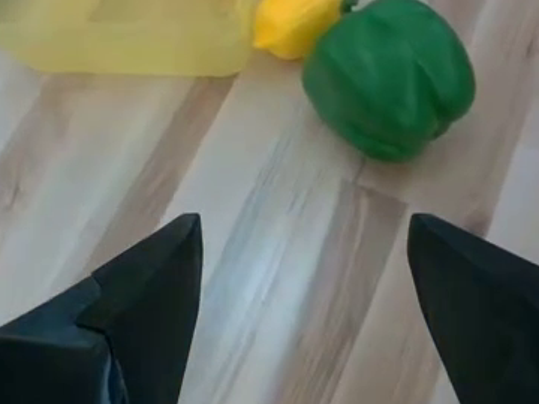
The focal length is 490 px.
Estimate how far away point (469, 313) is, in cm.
8.0
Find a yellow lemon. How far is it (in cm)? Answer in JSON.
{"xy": [301, 6], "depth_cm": 28.6}
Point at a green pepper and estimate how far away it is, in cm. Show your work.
Position in the image: (387, 72)
Endpoints: (330, 30), (452, 121)
Size in pixels = √((452 − 330)² + (121 − 30)²) = 152 px
True size ≈ 7.7 cm
Depth = focal length × true size / size in pixels = 490 × 7.7 / 152 = 24.8 cm
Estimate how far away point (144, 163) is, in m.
0.314
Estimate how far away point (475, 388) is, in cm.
7.9
